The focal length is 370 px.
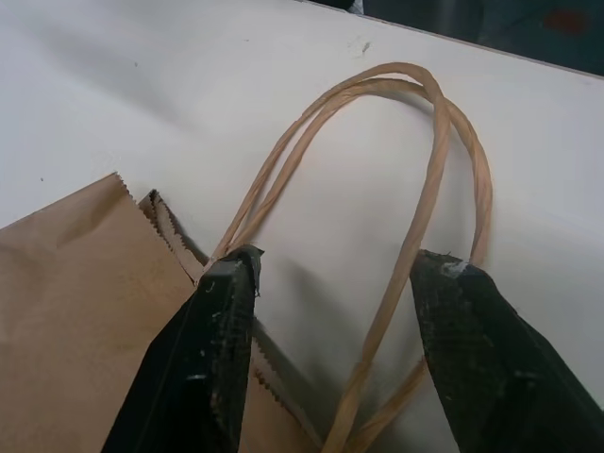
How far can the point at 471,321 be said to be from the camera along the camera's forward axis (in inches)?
2.74

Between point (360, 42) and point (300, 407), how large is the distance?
124 mm

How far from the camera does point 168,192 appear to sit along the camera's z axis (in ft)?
0.538

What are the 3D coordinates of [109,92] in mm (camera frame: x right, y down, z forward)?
(-105, -74, 201)

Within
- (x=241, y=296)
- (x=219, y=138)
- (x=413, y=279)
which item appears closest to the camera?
(x=241, y=296)

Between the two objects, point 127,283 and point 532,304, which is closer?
point 532,304

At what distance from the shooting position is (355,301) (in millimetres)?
116

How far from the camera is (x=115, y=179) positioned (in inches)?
5.48

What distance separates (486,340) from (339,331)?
2.28 inches

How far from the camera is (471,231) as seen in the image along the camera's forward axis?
0.104 m

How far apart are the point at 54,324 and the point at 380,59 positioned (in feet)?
0.466

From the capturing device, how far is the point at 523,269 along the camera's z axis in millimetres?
97

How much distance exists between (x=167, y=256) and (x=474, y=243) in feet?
0.339

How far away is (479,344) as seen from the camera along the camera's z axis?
0.218 feet

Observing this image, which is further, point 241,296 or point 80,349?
point 80,349

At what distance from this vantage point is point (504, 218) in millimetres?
101

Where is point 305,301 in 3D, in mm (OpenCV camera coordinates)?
(1, 24, 126)

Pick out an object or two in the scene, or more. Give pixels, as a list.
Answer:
- handle strands (415,236)
